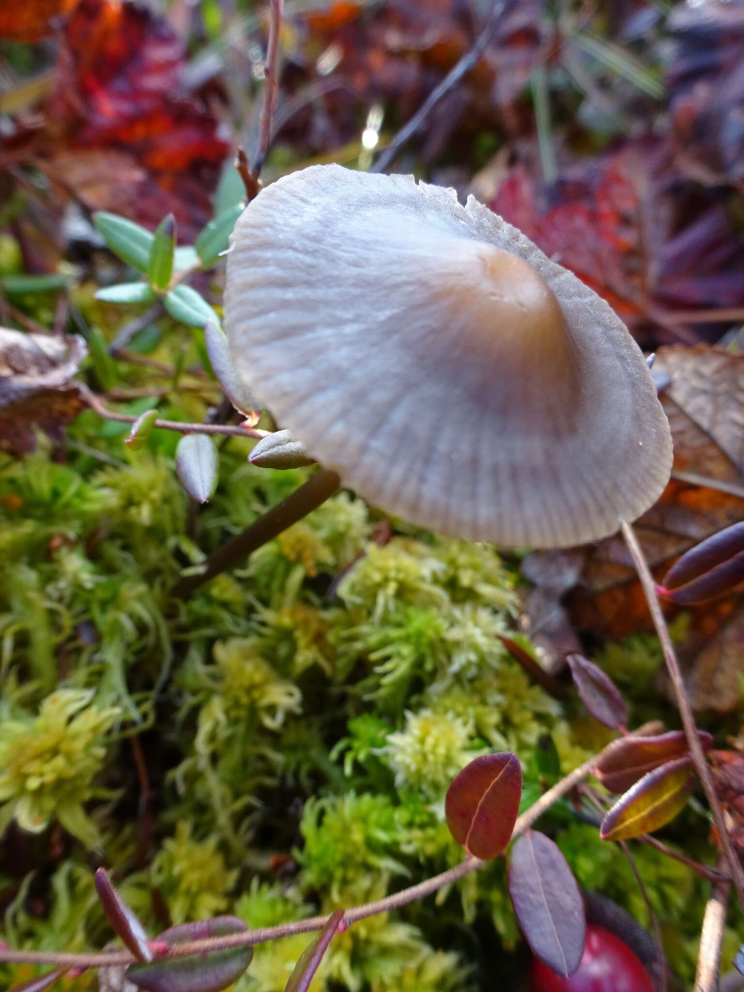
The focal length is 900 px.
Measured along its longest side, the reddish-purple leaf seen at (548, 903) is about 1 cm.
Measured along its longest side, the mushroom cap seen at (443, 360) is about 3 cm.
Of the thin twig seen at (169, 425) and the mushroom cap seen at (443, 360), the camera is farther from the thin twig.
